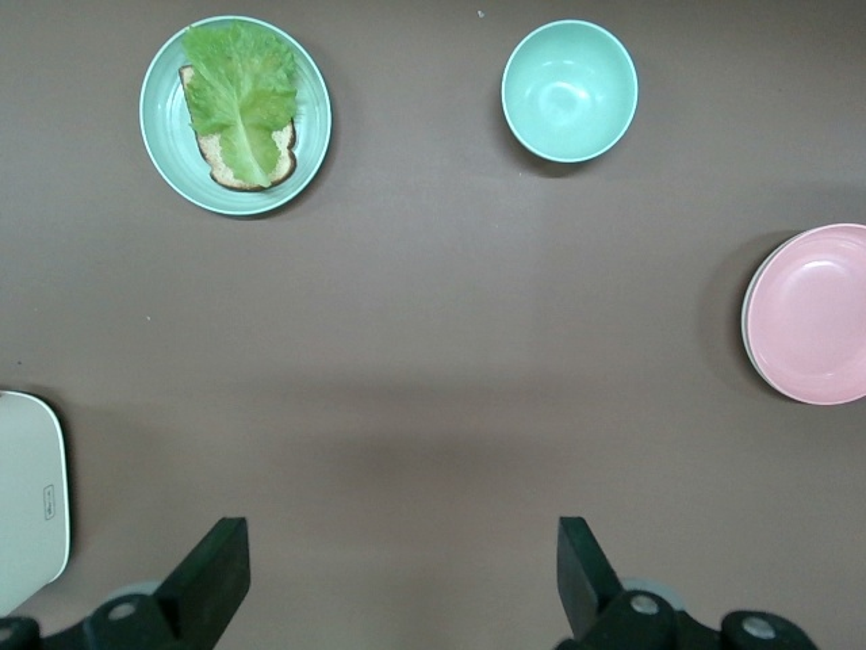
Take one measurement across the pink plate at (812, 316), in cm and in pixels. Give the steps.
Real size ≈ 18.6 cm
Edge pixels: (803, 232), (803, 401)
Size in pixels = 401 − 232 = 169 px
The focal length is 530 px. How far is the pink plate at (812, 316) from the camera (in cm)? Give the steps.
Depth = focal length × real size / size in pixels = 530 × 18.6 / 169 = 58.3 cm
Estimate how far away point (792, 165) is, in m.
0.570
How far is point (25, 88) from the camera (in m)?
0.564
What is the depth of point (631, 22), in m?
0.555
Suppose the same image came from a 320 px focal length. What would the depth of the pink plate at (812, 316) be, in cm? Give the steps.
Depth = focal length × real size / size in pixels = 320 × 18.6 / 169 = 35.2 cm
